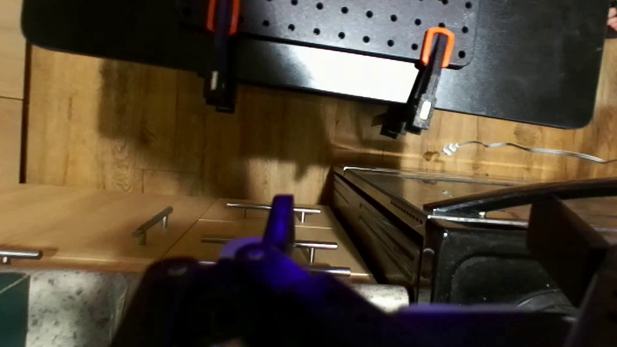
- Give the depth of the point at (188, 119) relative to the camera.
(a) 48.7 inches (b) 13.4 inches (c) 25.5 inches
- a
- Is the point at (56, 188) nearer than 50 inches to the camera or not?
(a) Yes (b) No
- a
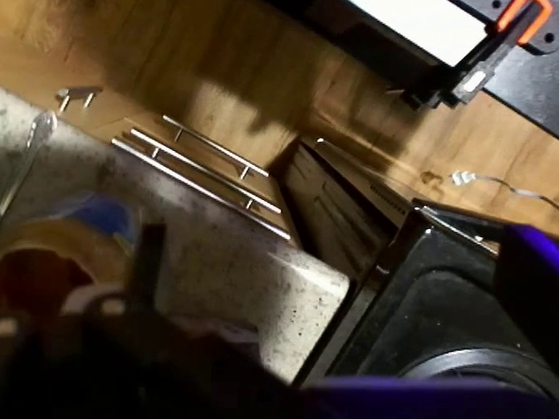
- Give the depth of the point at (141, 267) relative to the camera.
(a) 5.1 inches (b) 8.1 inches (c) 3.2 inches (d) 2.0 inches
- a
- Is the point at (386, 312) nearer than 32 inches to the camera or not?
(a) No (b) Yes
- b
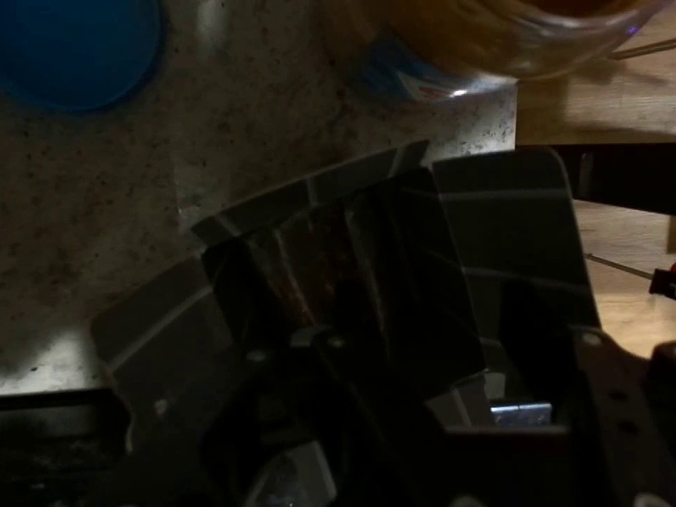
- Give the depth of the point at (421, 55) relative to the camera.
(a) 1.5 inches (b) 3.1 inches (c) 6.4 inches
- c
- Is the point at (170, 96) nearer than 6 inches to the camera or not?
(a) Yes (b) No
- b
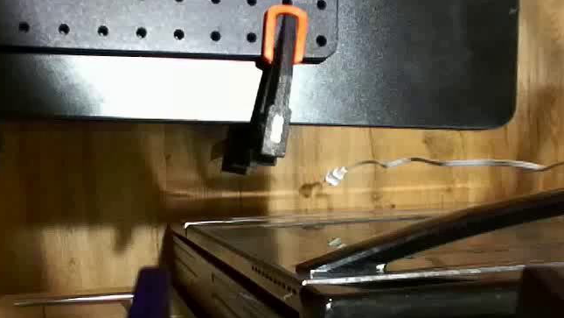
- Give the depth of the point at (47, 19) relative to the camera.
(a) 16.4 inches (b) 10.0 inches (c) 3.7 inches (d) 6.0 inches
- a
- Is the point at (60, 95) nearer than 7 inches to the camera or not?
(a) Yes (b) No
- b
